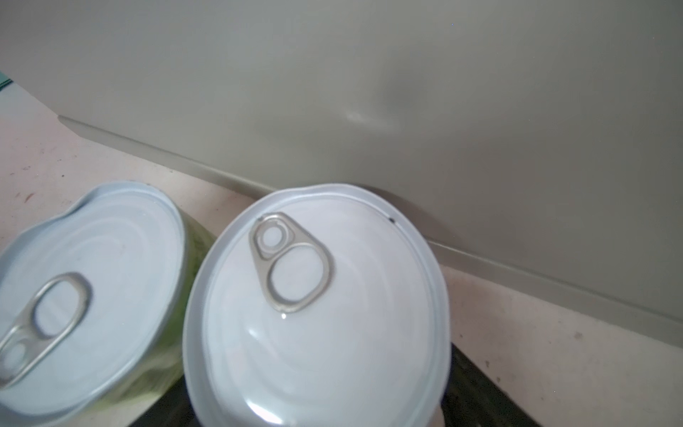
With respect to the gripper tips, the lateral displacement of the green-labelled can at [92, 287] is 78 millimetres left.
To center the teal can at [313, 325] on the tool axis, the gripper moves 3 millimetres left and 31 millimetres up.
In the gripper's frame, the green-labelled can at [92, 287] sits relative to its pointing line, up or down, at 30 millimetres up.
